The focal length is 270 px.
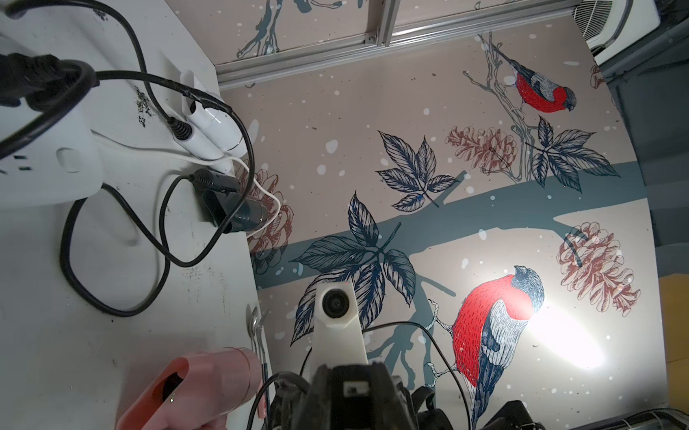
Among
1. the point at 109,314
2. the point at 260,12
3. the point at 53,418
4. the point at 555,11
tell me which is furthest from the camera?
the point at 555,11

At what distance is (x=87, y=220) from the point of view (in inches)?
9.28

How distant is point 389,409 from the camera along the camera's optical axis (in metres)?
0.071

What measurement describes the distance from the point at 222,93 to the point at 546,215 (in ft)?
2.799

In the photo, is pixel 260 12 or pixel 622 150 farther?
pixel 622 150

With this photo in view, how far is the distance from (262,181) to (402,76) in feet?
1.433

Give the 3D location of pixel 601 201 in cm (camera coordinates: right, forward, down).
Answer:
(60.8, 63.8, -2.9)

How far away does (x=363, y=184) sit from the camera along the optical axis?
0.673 m

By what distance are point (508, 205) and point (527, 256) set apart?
0.401 ft

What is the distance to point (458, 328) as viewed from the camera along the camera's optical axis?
2.131 feet

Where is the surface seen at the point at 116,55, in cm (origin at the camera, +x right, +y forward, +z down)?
(-25.8, 31.6, -16.9)

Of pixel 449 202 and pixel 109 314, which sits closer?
pixel 109 314

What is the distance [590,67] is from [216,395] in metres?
1.000

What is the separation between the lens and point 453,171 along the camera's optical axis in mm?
663

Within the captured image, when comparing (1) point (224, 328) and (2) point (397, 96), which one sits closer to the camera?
(1) point (224, 328)

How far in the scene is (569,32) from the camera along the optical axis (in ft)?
2.322

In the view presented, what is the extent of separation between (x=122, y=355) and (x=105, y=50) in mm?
295

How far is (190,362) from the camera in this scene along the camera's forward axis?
0.773 feet

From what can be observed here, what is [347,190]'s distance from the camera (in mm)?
674

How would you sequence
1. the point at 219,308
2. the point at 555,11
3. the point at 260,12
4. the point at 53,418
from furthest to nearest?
the point at 555,11 → the point at 260,12 → the point at 219,308 → the point at 53,418

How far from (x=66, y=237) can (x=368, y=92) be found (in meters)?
0.644

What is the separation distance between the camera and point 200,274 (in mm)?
395

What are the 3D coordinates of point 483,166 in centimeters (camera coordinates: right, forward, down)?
(33.7, 66.0, -11.1)
